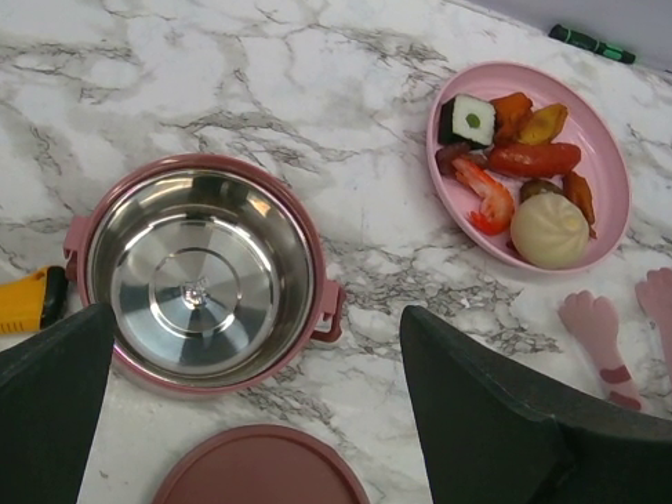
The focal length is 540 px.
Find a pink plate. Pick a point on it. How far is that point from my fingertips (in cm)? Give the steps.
Where the fingertips would meet: at (256, 318), depth: about 14.9 cm
Pink plate: at (486, 80), depth: about 49.0 cm
Ahead = object depth - fingertip depth = 49.0 - 14.9 = 34.1 cm
Right of the fingertips: about 19.4 cm
Down from the fingertips: about -17.2 cm
Straight-line distance = sqrt(ahead^2 + right^2 + down^2) = sqrt(34.1^2 + 19.4^2 + (-17.2)^2) = 42.8 cm
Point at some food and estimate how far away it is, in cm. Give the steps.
Location: (549, 229)
Edges: (511, 231), (588, 231)
Apparent size = 588 - 511 = 77 px
Physical size: about 5.6 cm
Distance from the camera = focal length * physical size / apparent size = 540 * 5.6 / 77 = 39.3 cm
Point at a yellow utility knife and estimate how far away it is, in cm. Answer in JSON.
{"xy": [29, 304], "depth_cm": 32.2}
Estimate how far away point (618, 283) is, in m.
0.474
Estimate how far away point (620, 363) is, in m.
0.411
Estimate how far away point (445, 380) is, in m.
0.111
